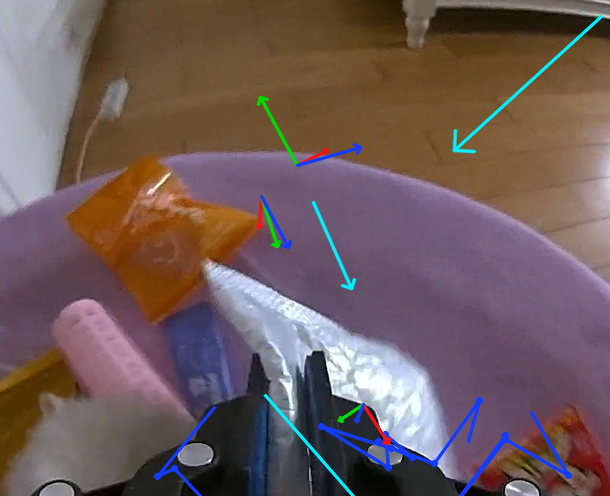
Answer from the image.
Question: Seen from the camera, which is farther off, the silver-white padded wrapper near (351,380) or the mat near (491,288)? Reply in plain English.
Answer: The mat lies farther out.

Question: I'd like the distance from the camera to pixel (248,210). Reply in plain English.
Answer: Somewhere near 24.2 centimeters.

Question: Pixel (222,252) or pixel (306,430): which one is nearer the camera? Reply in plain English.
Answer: Closer: pixel (306,430)

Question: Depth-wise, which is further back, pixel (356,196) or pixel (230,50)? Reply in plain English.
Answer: The more distant is pixel (230,50).

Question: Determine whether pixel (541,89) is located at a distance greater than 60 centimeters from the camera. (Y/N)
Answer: Y

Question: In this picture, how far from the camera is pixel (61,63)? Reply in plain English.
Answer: That's 108.7 centimeters.

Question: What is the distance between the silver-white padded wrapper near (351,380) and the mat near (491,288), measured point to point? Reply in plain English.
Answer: Around 12.1 centimeters, point to point.

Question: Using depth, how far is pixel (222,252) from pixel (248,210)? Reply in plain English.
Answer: ~3.3 centimeters

